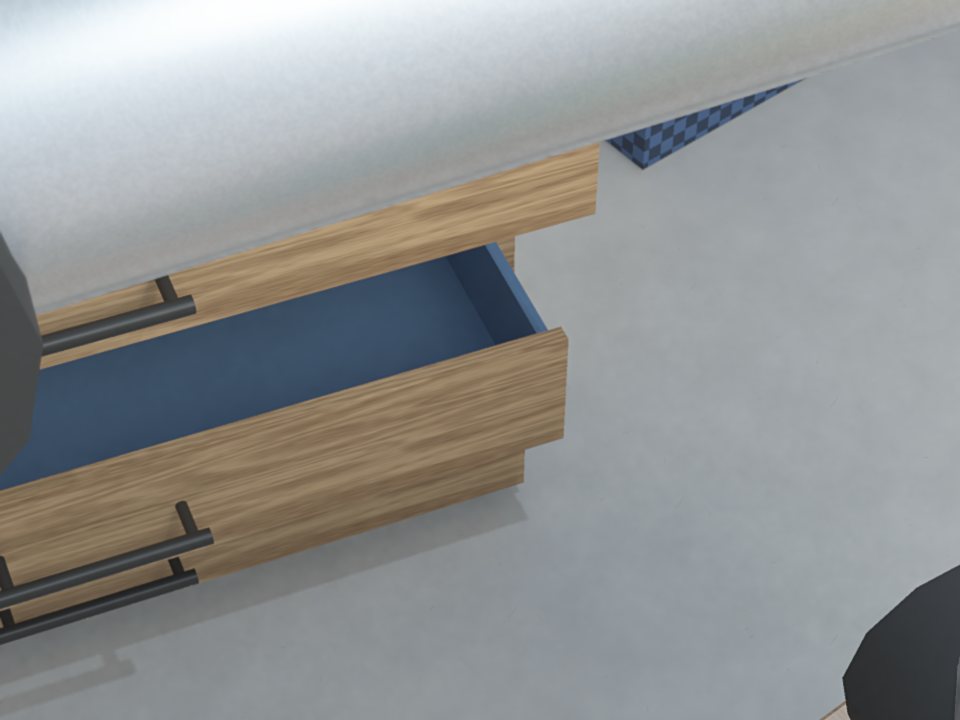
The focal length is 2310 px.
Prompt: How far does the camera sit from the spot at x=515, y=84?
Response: 373 mm

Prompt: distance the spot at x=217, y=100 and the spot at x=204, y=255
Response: 36 mm

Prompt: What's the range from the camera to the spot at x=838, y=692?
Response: 1556 mm

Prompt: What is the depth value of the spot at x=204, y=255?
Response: 388 mm

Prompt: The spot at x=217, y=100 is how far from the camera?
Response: 361 mm

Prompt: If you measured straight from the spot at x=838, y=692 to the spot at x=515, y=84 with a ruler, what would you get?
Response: 1236 mm

